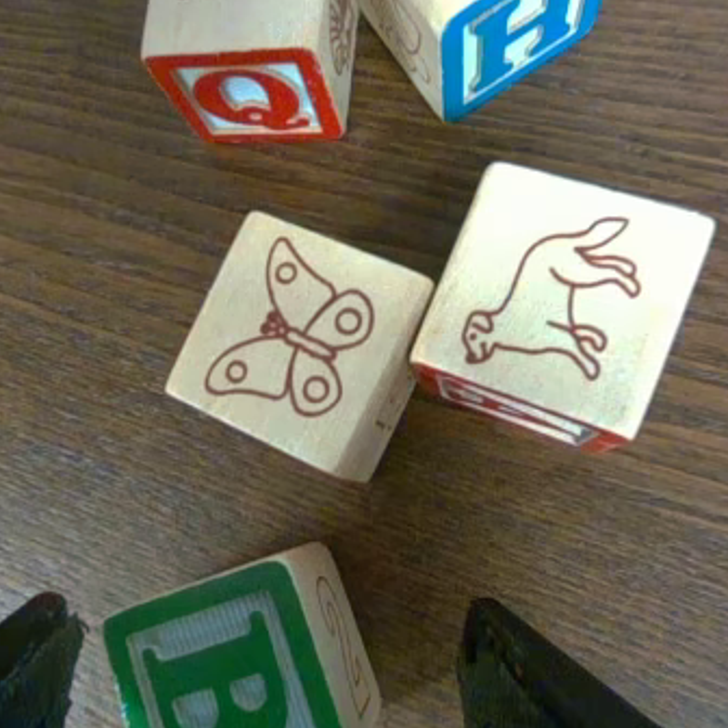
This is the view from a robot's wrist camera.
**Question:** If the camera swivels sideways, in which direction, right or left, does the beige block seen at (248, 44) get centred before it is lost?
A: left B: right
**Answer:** A

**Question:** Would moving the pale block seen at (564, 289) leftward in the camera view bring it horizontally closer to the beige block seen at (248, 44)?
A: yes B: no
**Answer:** A

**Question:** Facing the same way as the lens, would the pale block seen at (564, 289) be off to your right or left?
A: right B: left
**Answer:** A

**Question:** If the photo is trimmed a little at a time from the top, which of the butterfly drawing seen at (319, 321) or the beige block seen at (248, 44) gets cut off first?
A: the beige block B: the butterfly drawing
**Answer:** A

